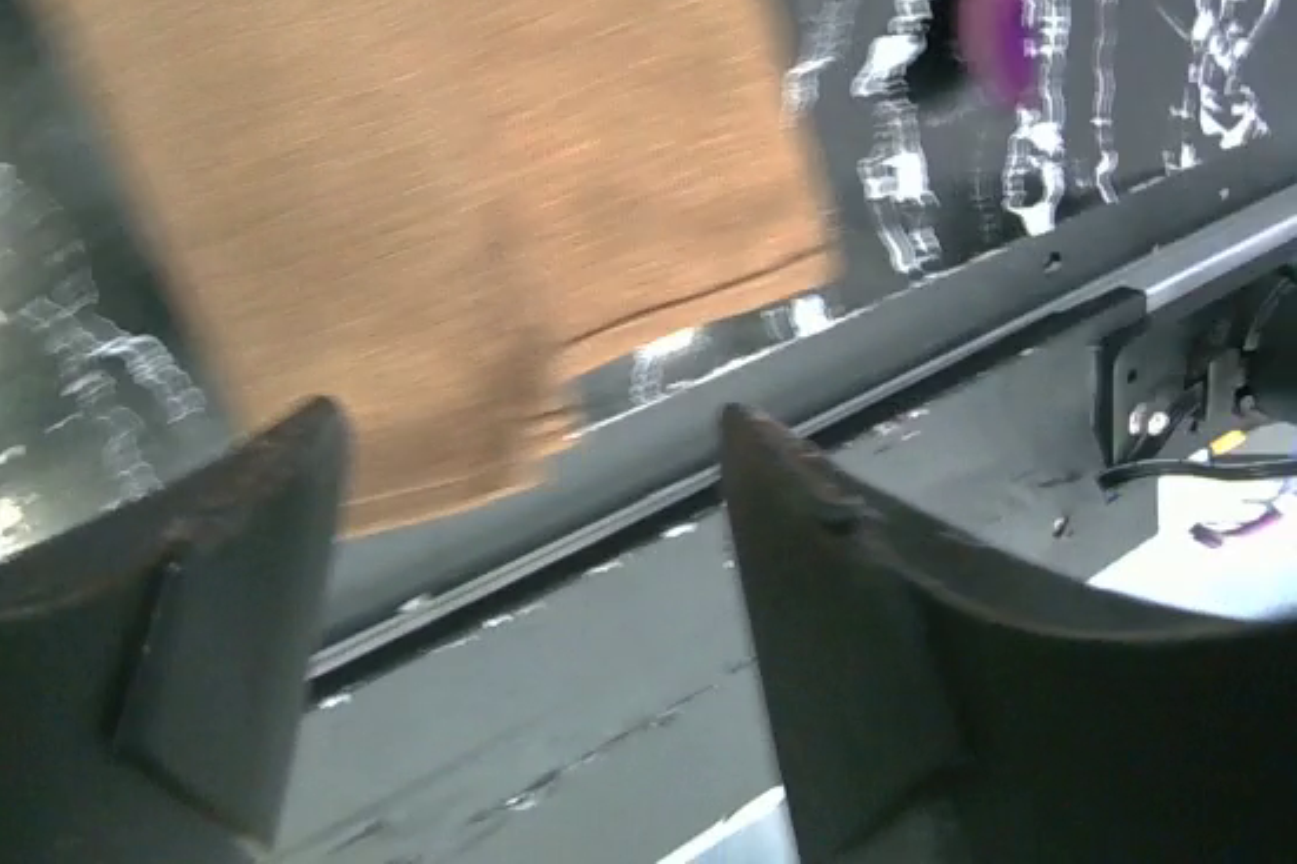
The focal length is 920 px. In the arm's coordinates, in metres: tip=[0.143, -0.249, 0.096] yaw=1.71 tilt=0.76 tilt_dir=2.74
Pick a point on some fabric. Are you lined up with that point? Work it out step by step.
Fabric: pixel (398, 5)
Where the gripper would land if lowered straight down: (404, 328)
Error right in the image ≈ 0.002 m
Error up in the image ≈ 0.070 m
Image right, in the arm's axes = (cos(yaw), sin(yaw)) = (cos(1.71), sin(1.71)) = (-0.139, 0.990)
Image up, in the arm's axes = (-sin(yaw), cos(yaw)) = (-0.990, -0.139)
Move = error right * image right + error up * image up = 0.002 * (-0.139, 0.990) + 0.070 * (-0.990, -0.139) = (-0.070, -0.008) m
New position = tip + move = (0.143, -0.249) + (-0.070, -0.008) = (0.073, -0.257) m
Distance to move = sqrt((-0.070)^2 + (-0.008)^2) = 0.070 m
Lined up (within 0.02 m)? 0.070 >= 0.02, so no
